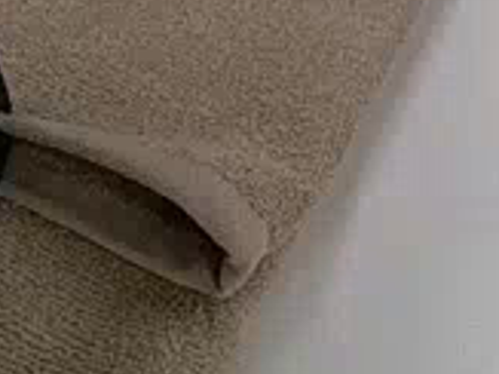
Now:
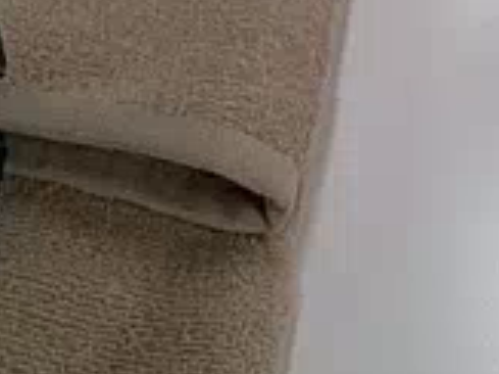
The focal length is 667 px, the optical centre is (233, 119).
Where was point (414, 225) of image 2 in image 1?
out of view
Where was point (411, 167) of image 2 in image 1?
out of view
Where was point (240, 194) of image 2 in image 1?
moved
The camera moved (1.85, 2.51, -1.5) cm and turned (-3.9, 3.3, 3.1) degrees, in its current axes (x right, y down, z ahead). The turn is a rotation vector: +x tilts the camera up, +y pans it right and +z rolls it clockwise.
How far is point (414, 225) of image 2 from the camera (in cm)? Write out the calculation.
Same point in image 1: out of view, so can't triangulate
Depth by eye ≈ 23.3 cm
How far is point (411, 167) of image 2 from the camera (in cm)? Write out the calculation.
Same point in image 1: out of view, so can't triangulate
Depth by eye ≈ 25.0 cm
